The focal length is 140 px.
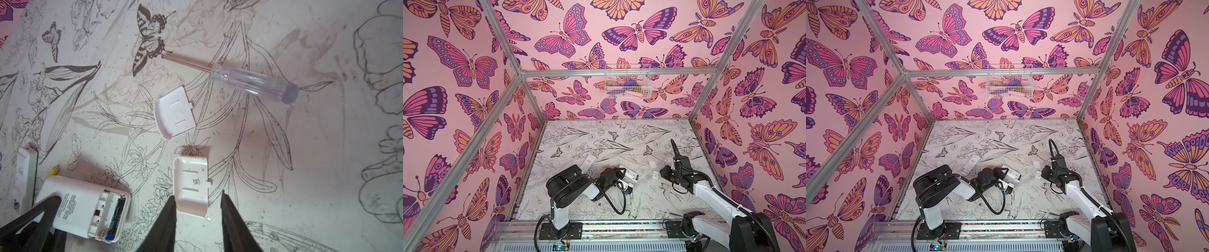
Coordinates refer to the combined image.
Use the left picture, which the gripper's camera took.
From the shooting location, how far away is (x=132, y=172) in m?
0.194

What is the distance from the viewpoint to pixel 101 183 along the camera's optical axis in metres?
0.220

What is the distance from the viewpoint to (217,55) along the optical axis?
148 mm

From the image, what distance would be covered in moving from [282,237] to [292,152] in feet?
0.224

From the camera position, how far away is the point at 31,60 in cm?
33.5

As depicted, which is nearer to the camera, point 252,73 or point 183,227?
point 252,73

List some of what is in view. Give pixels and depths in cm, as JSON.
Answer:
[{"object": "table", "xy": [305, 152], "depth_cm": 11.5}]

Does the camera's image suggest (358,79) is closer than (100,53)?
Yes

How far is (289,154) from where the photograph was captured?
12.0cm

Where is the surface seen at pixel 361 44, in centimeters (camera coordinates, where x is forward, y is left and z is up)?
(10.3, -11.9, 5.3)

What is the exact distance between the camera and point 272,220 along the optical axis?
0.124m

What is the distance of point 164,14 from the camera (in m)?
0.177

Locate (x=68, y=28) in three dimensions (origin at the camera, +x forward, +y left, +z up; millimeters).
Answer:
(270, 246, 168)

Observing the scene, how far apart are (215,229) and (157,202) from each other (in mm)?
75

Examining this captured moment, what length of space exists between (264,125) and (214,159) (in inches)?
2.27

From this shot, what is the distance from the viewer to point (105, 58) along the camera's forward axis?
0.223 meters

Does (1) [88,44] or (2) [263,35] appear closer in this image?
(2) [263,35]

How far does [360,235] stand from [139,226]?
219 millimetres
